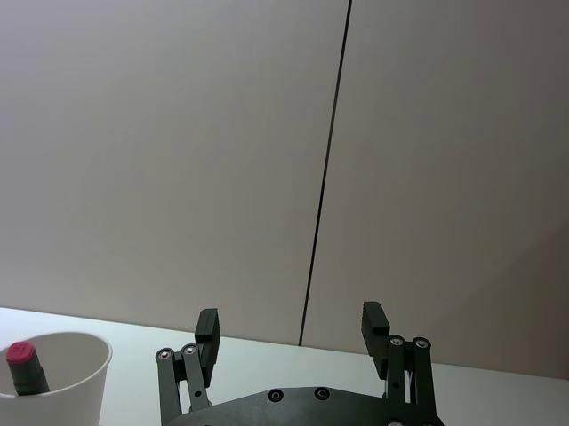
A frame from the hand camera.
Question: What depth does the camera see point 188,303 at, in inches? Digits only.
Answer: 21.3

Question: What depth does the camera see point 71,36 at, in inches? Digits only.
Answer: 18.3

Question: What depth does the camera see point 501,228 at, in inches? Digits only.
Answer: 19.3

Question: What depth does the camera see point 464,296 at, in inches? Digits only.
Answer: 20.3

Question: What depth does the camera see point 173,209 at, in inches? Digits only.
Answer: 20.1

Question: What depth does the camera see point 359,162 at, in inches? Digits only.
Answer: 19.0

